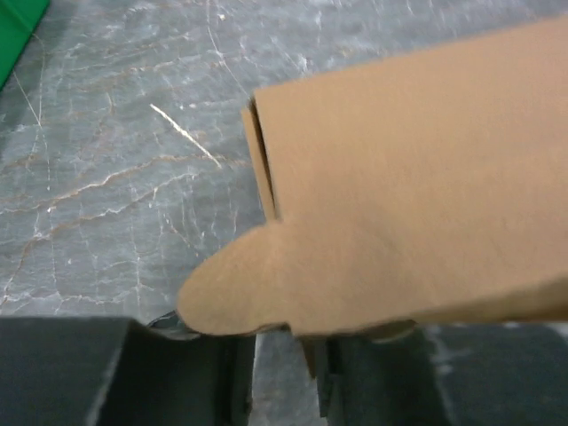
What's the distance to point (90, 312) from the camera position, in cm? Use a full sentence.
Along the camera's viewing axis, point (90, 312) is 17.5 centimetres out.
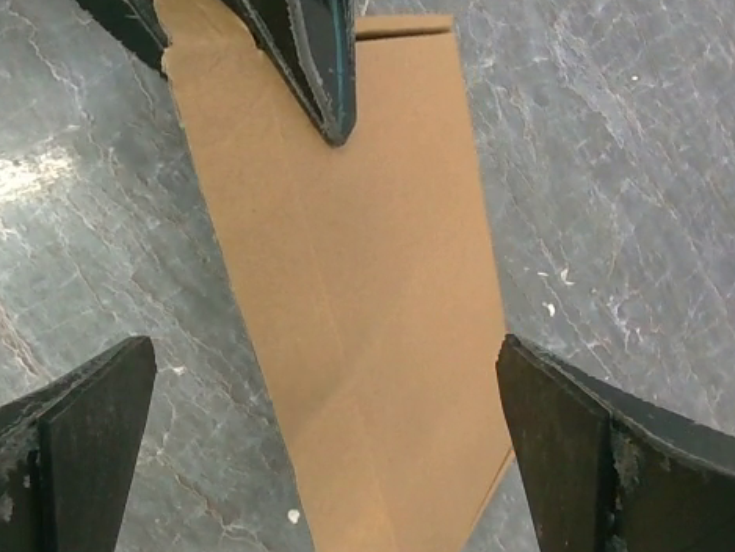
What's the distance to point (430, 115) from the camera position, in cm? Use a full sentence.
Along the camera's viewing axis, point (430, 115) is 23.7 centimetres out.
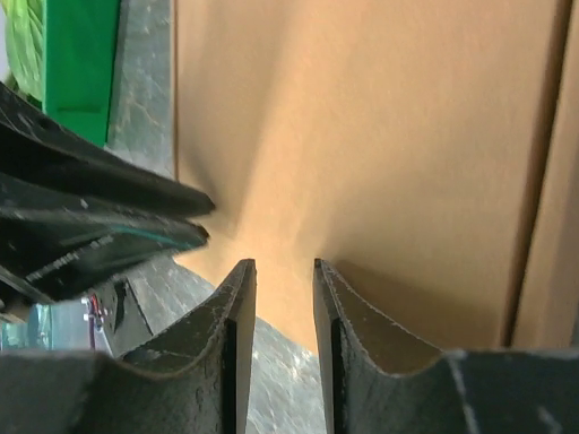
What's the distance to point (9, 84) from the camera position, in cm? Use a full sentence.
Along the camera's viewing axis, point (9, 84) is 47.7 centimetres out.
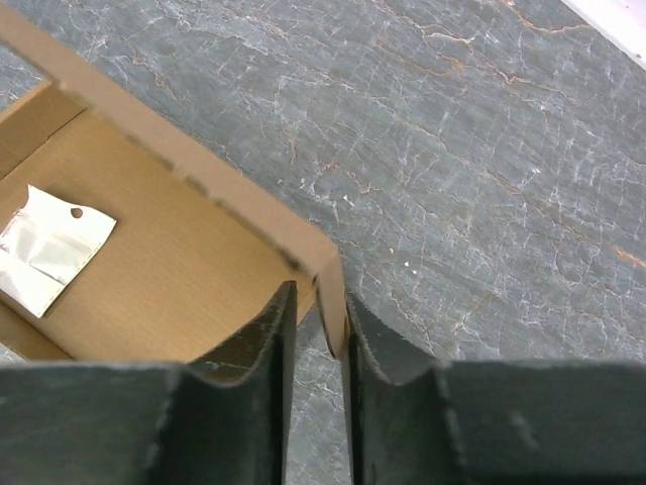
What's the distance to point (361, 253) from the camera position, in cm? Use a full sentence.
Along the camera's viewing axis, point (361, 253) is 26.1 centimetres out.
